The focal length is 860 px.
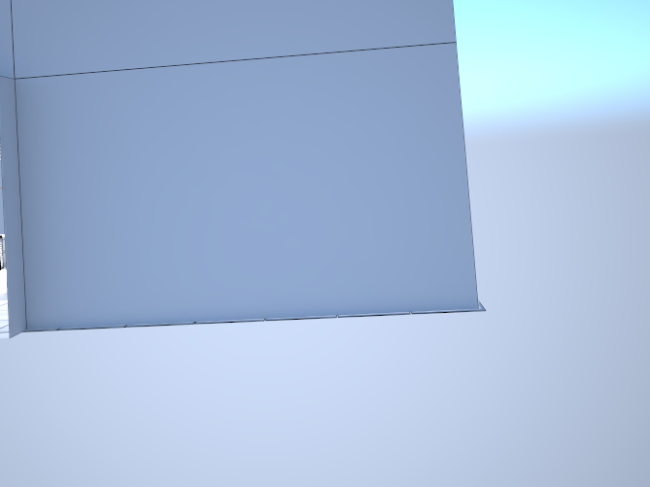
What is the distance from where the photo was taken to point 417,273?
7351 millimetres

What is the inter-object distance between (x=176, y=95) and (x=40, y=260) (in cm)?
189

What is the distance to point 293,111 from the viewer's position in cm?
727

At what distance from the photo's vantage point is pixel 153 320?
752 cm

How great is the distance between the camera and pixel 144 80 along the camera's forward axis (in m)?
7.32

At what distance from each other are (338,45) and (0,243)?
23.1ft

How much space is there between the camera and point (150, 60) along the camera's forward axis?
7297 millimetres

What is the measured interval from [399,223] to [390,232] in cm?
12

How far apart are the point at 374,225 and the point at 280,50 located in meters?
1.69

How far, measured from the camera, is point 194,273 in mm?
7459

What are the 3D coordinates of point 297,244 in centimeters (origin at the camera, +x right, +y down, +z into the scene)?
(-23, 1, 738)

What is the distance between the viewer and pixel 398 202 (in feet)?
24.0

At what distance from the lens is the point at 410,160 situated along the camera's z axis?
23.8 feet

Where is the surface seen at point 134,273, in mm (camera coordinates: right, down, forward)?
(-1654, 267, 7487)

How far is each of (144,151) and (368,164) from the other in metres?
1.95

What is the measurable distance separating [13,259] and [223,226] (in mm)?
1836

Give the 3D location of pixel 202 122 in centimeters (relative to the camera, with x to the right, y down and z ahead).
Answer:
(-106, -103, 733)

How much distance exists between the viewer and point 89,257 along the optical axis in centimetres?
749
